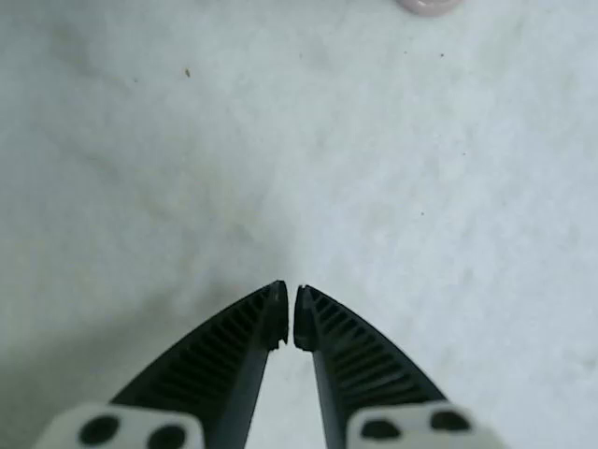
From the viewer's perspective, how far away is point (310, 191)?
0.157 metres

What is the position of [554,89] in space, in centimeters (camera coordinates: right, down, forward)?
(10.9, -6.0, 18.7)

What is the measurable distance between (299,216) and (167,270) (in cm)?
5.0

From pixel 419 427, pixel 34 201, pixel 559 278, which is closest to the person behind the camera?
pixel 419 427

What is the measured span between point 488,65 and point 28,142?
0.173m

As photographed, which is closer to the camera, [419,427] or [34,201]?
[419,427]

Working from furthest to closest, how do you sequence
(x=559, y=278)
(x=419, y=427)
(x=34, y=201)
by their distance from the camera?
(x=559, y=278)
(x=34, y=201)
(x=419, y=427)

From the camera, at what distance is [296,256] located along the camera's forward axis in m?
0.156

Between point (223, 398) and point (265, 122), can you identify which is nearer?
point (223, 398)

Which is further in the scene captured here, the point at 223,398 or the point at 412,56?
the point at 412,56

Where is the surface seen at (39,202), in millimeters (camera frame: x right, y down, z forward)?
(-84, -7, 132)

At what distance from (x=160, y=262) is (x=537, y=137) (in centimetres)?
16.4

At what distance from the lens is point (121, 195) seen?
0.138 meters

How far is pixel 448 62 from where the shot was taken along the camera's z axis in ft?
0.563

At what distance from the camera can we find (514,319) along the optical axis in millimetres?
187

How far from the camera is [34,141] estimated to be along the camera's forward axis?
131mm

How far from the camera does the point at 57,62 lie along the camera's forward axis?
0.436ft

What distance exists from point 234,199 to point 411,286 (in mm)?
79

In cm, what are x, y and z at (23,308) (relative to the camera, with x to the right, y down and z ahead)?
(-8.8, 2.6, 13.1)

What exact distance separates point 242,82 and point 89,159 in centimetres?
5.7

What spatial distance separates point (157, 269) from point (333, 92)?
0.090 m

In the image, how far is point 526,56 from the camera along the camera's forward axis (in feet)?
0.599

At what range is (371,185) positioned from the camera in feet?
0.538
